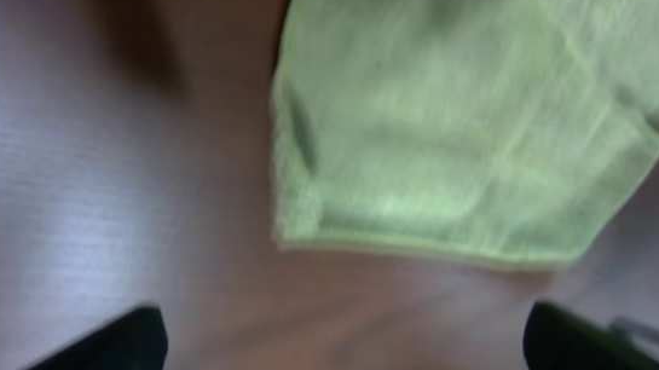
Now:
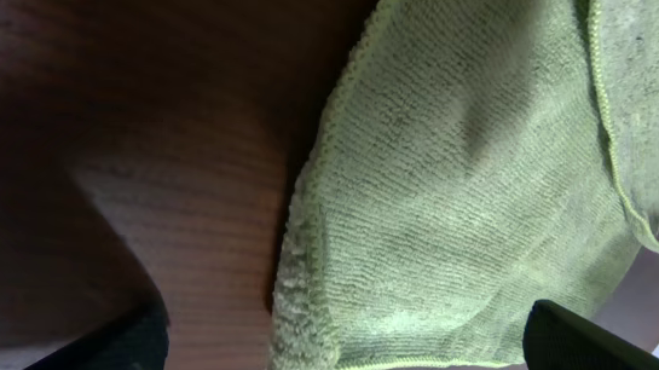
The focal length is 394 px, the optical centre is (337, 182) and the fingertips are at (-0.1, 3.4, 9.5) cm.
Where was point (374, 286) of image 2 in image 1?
[359, 168]
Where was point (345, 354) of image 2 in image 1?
[344, 222]
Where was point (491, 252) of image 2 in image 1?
[469, 144]
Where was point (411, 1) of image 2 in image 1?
out of view
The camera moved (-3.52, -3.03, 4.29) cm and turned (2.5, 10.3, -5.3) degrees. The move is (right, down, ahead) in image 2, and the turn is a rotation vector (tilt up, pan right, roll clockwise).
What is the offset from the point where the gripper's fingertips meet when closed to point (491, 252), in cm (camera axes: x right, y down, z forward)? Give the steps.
Same point in image 1: (469, 144)
Lens distortion: small
With the camera's turn undone = (469, 144) rotated by (-2.5, -10.3, 5.3) degrees = (396, 171)
Parallax in x = 396 − 491 = -95 px
Pixels from centre = 396 − 337 = 59 px
Depth = (focal length × move right − pixels from centre × move ahead) / parallax = (394 × (-3.52) − 59 × 4.29) / (-95) = (-1386.88 − 253.11) / (-95) = -1639.99 / (-95) = 17.3 cm
Right of the camera = (x − centre x) × depth / focal length = (491 − 337) × 17.3 / 394 = 6.8 cm
Down from the camera = (y − centre y) × depth / focal length = (252 − 182) × 17.3 / 394 = 3.1 cm
From the fingertips = (right, down, depth) − fingertips = (6.8, 3.1, 17.3) − (-0.1, 3.4, 9.5) = (6.9, -0.3, 7.8) cm
Between the fingers? no
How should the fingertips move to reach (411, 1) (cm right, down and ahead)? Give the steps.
Same point in image 1: out of view, so can't triangulate
Estimated depth ≈ 9.4 cm
Right of the camera = (x − centre x) × depth / focal length = (411 − 337) × 9.4 / 394 = 1.8 cm
Down from the camera = (y − centre y) × depth / focal length = (1 − 182) × 9.4 / 394 = -4.3 cm
From the fingertips = (right, down, depth) − fingertips = (1.8, -4.3, 9.4) − (-0.1, 3.4, 9.5) = (1.9, -7.7, -0.1) cm
Between the fingers? no
